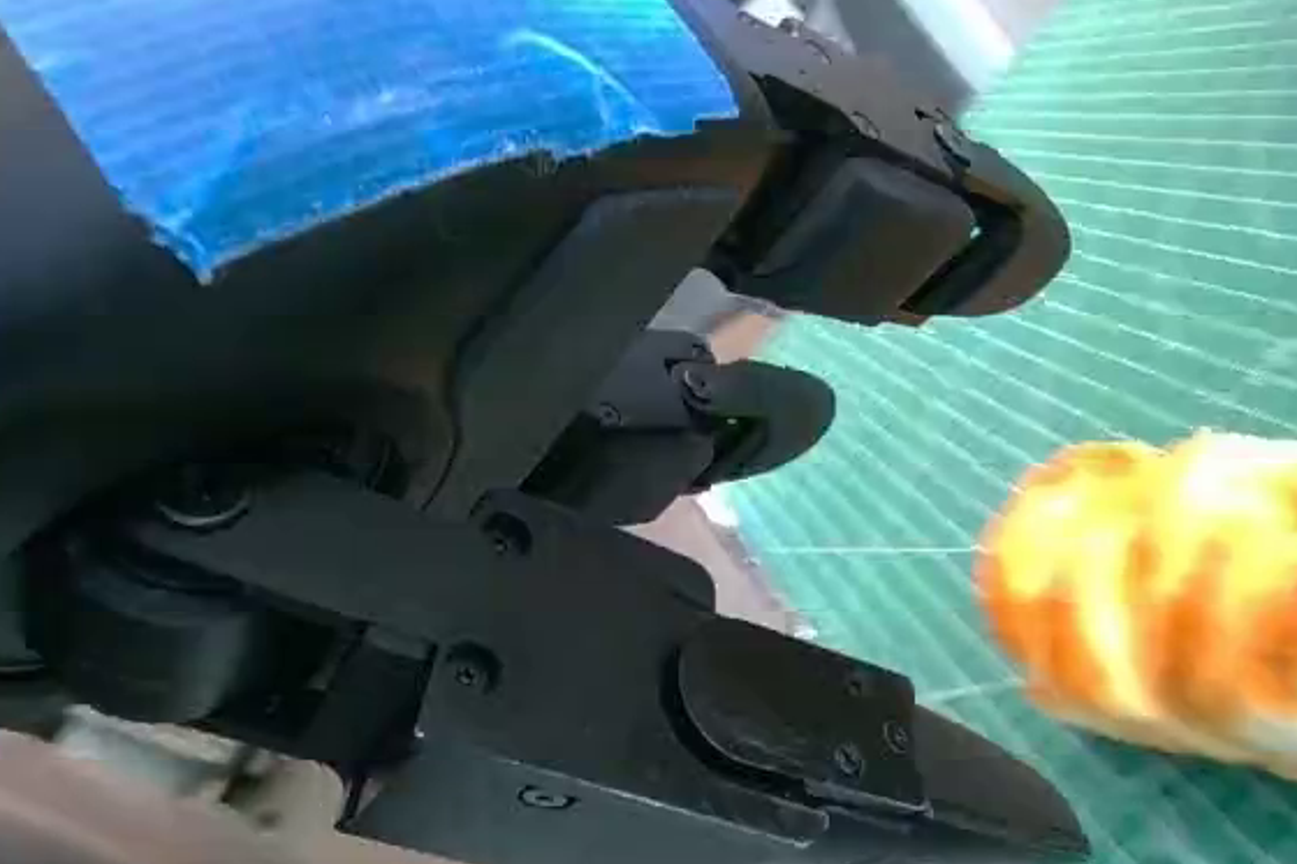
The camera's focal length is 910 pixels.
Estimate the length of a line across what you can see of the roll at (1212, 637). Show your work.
True span ≈ 5.9 cm
Edges: (1212, 431), (1212, 758)
Apparent span = 758 − 431 = 327 px
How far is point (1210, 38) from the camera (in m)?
0.31
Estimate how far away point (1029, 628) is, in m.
0.18
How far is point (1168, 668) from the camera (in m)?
0.15
